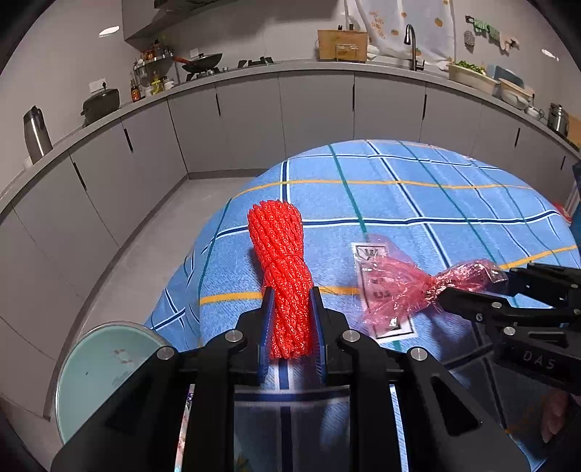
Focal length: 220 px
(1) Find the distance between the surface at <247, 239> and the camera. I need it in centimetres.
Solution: approx. 21.5 centimeters
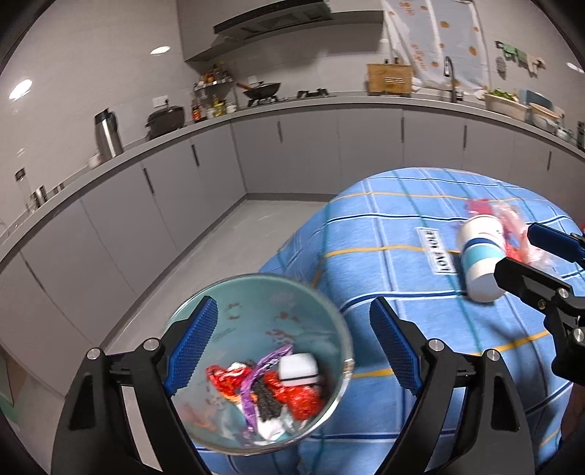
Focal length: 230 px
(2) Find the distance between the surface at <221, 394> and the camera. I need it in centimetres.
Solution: approx. 29.5 centimeters
